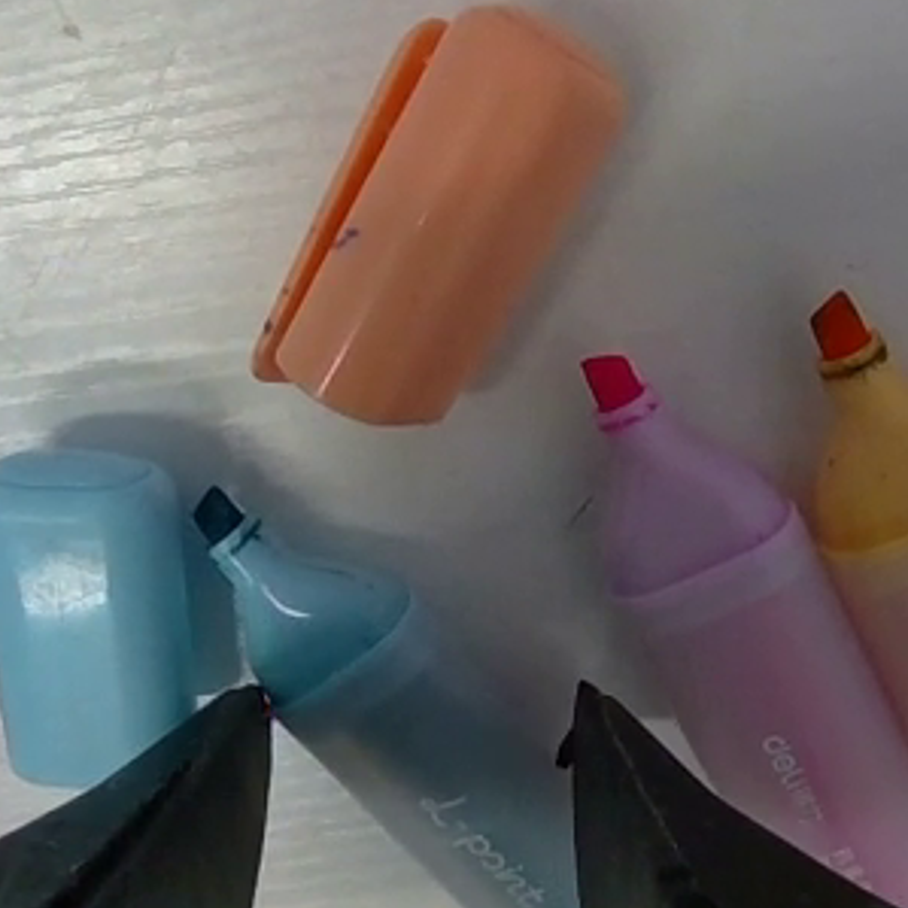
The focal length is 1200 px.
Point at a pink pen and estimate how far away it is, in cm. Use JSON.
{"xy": [715, 563], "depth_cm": 13.2}
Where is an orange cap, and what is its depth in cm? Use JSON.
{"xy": [490, 122], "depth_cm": 10.7}
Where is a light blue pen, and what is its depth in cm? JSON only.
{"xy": [405, 727], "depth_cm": 14.1}
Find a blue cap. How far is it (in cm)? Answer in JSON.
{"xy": [74, 529], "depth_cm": 13.1}
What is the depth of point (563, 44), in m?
0.11
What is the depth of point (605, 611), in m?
0.15
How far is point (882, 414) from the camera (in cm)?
12.6
